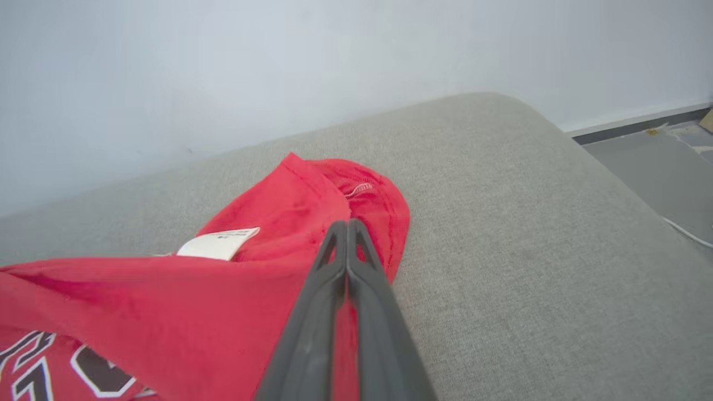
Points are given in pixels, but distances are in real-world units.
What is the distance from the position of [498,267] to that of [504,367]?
6.6cm

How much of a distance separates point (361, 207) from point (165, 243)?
6.74 inches

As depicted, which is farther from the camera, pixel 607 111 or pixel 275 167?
pixel 607 111

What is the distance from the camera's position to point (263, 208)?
0.810 ft

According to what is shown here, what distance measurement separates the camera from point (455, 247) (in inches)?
7.97

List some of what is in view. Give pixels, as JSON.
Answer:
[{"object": "white label", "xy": [217, 244]}, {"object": "garment", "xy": [167, 312]}, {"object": "white cable", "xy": [688, 234]}]

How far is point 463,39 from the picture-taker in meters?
0.44

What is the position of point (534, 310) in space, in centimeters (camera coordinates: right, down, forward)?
(11.2, 5.6, 17.0)

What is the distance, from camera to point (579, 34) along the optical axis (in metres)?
0.45

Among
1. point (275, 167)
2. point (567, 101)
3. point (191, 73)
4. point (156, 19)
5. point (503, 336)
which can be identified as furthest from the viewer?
point (567, 101)

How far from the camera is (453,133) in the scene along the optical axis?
11.68 inches

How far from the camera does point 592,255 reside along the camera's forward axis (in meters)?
0.19

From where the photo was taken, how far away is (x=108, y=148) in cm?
48.3

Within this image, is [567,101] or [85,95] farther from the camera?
[567,101]

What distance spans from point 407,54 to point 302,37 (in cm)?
17.0

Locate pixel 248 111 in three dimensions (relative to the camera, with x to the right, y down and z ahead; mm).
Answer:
(-192, -196, 475)

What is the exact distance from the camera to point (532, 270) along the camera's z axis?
0.19 m

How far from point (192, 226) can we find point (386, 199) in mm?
174
